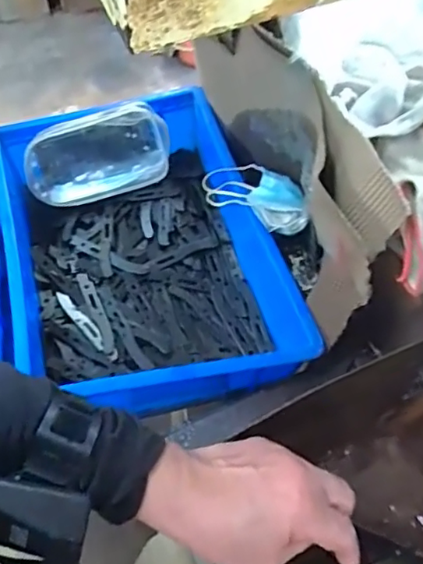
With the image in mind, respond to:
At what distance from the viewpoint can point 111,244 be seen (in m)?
0.71

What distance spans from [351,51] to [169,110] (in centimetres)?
26.5

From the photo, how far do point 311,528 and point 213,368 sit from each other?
201 mm

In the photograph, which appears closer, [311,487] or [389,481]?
[311,487]

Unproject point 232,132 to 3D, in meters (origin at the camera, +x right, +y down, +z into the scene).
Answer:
(0.026, -0.201, 0.704)

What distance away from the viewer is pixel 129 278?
27.30 inches

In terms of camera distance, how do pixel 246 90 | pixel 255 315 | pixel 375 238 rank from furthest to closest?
pixel 255 315 → pixel 246 90 → pixel 375 238

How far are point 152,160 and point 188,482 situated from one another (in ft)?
1.57

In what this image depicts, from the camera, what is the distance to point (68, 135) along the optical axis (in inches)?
27.47

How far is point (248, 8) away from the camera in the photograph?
0.39 metres

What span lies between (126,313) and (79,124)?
257 mm

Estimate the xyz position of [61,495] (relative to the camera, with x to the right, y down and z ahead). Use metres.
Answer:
(-0.087, 0.120, 0.324)

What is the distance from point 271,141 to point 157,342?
0.27 metres

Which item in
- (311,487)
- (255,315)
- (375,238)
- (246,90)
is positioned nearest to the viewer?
(311,487)

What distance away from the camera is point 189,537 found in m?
0.35

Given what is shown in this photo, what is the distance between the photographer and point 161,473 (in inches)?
13.98

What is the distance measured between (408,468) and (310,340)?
0.591 ft

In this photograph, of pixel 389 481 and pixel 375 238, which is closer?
pixel 375 238

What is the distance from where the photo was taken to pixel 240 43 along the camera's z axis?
56.8 centimetres

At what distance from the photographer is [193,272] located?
0.72m

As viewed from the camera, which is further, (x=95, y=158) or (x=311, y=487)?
(x=95, y=158)

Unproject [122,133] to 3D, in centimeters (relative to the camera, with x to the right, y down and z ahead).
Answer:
(-12.1, -20.2, 70.8)

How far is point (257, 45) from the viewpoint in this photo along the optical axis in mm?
542
